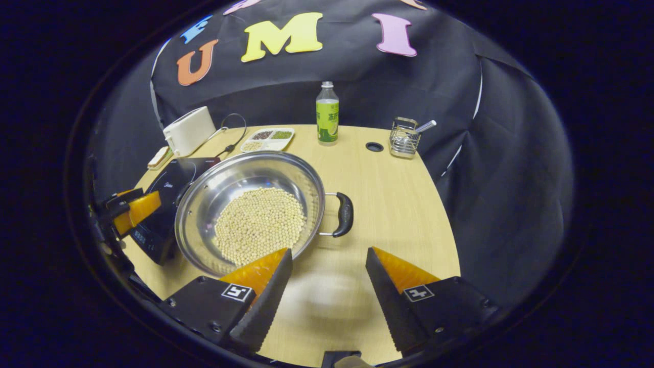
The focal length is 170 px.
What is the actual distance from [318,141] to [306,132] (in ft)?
0.323

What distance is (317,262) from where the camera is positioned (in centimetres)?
23.3

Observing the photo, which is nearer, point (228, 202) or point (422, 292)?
point (422, 292)

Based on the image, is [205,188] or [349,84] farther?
[349,84]

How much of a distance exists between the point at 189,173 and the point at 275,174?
25.2cm

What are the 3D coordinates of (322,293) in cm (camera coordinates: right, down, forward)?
(-0.9, 17.5, 19.5)

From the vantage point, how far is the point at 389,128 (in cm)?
66.7

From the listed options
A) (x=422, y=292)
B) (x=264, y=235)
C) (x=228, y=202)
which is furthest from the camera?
(x=228, y=202)

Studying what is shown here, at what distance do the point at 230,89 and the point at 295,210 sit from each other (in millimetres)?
697

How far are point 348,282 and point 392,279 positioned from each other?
0.154 m

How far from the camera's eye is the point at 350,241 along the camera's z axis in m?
0.261

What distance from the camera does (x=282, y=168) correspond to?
0.324 meters

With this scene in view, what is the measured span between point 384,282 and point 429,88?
30.95 inches

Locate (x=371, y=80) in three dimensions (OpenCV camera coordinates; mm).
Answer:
(170, -483, 504)

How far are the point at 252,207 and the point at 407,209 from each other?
12.68 inches

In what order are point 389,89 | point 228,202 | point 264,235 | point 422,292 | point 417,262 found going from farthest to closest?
point 389,89, point 228,202, point 264,235, point 417,262, point 422,292

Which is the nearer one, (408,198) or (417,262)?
(417,262)

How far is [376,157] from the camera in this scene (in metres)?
0.437

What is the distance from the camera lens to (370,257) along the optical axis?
0.441 ft

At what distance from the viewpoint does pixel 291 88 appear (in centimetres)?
54.7

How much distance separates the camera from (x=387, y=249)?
248 mm

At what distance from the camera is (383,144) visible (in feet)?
1.621

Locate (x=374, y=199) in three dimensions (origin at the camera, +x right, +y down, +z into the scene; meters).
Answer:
(0.095, 0.027, 0.328)
